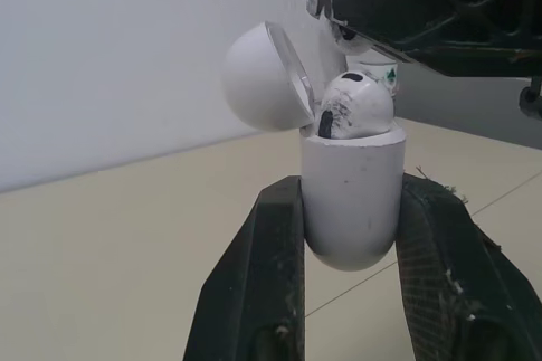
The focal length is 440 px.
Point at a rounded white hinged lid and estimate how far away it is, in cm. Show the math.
Position in the image: (264, 79)
Endpoints: (241, 37), (287, 129)
Apparent size = √((287 - 241)² + (129 - 37)²) = 103 px
Actual size ≈ 2.0 cm
Distance = focal length · actual size / apparent size = 440 · 2.0 / 103 = 8.5 cm
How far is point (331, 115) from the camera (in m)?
0.081
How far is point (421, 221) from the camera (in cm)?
7.5
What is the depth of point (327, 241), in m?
0.084
